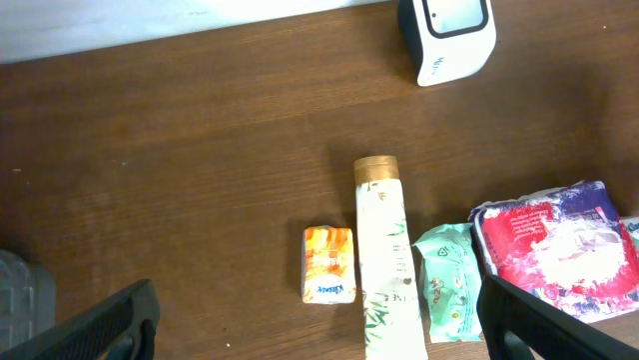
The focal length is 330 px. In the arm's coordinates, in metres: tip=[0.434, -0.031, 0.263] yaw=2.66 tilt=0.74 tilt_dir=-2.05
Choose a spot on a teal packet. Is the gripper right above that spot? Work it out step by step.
Teal packet: pixel (449, 283)
Going straight down, the gripper lands at: (319, 282)
Offset right in the picture ~ 0.126 m
Offset up in the picture ~ 0.000 m
Picture right, in the arm's axes = (cos(yaw), sin(yaw)) = (cos(2.66), sin(2.66)) = (-0.886, 0.463)
Picture up, in the arm's axes = (-sin(yaw), cos(yaw)) = (-0.463, -0.886)
Move = offset right * picture right + offset up * picture up = 0.126 * (-0.886, 0.463) + 0.000 * (-0.463, -0.886) = (-0.112, 0.058) m
Goal = tip + move = (0.434, -0.031) + (-0.112, 0.058) = (0.322, 0.027) m
Distance to move = sqrt((-0.112)**2 + 0.058**2) = 0.126 m
Lined up (within 0.02 m)? 0.126 >= 0.02, so no
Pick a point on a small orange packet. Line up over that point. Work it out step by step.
Small orange packet: pixel (329, 286)
Going straight down, the gripper lands at: (319, 282)
Offset right in the picture ~ 0.011 m
Offset up in the picture ~ -0.003 m
Picture right, in the arm's axes = (cos(yaw), sin(yaw)) = (cos(2.66), sin(2.66)) = (-0.886, 0.463)
Picture up, in the arm's axes = (-sin(yaw), cos(yaw)) = (-0.463, -0.886)
Move = offset right * picture right + offset up * picture up = 0.011 * (-0.886, 0.463) + (-0.003) * (-0.463, -0.886) = (-0.008, 0.008) m
Goal = tip + move = (0.434, -0.031) + (-0.008, 0.008) = (0.426, -0.023) m
Distance to move = sqrt((-0.008)**2 + 0.008**2) = 0.011 m
Already lined up (within 0.02 m)? 0.011 < 0.02, so yes
